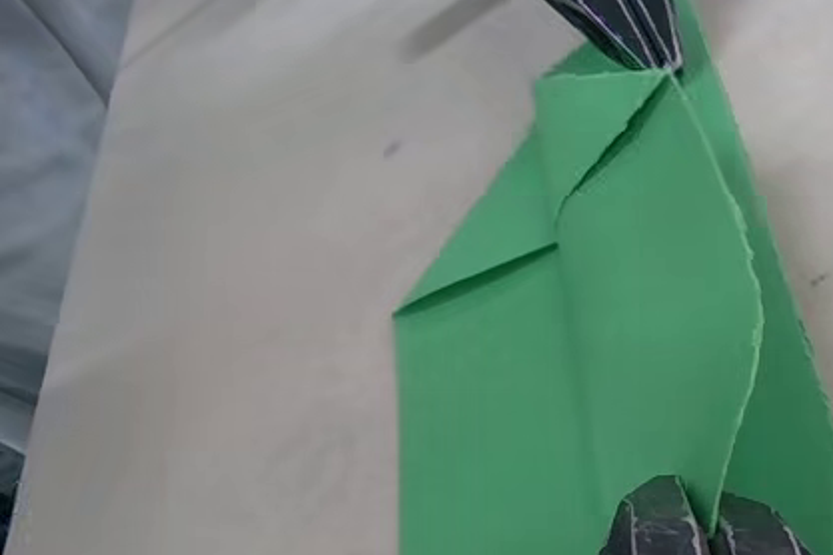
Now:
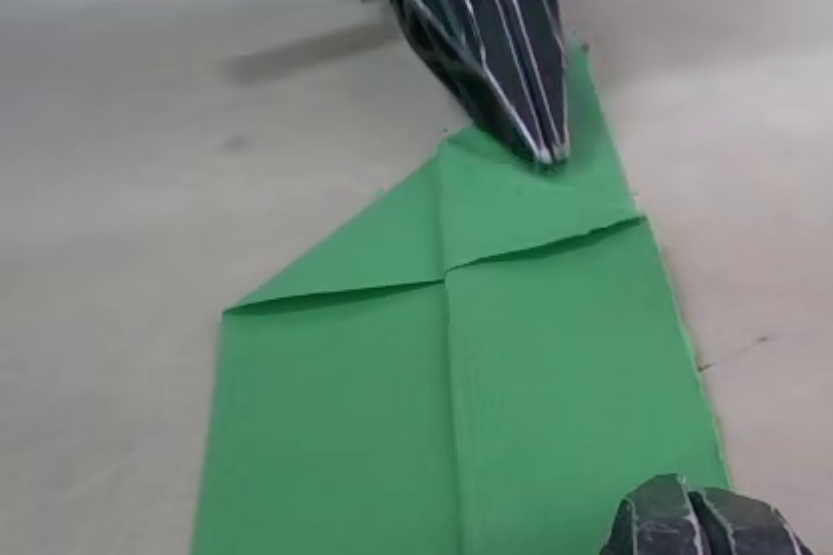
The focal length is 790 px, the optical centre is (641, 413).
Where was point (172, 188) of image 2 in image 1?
[357, 193]
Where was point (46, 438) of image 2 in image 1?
[296, 435]
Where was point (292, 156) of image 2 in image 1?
[444, 136]
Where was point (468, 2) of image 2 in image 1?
out of view
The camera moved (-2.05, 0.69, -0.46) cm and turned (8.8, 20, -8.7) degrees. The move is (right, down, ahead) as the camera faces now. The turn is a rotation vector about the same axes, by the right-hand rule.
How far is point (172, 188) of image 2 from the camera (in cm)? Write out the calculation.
Same point in image 1: (357, 193)
Lens distortion: small
Without the rotation = (357, 193) rotated by (-8.8, -20, 8.7) degrees = (43, 219)
Parallax in x = 43 - 172 = -129 px
Pixels from centre = 43 - 641 = -598 px
Depth = (focal length × move right - pixels from centre × move ahead) / parallax = (790 × (-2.05) - (-598) × (-0.46)) / (-129) = (-1619.5 - 275.08) / (-129) = -1894.58 / (-129) = 14.7 cm
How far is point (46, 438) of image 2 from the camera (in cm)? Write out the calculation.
Same point in image 1: (296, 435)
Lens distortion: too large to triangulate
Depth by eye ≈ 11.6 cm
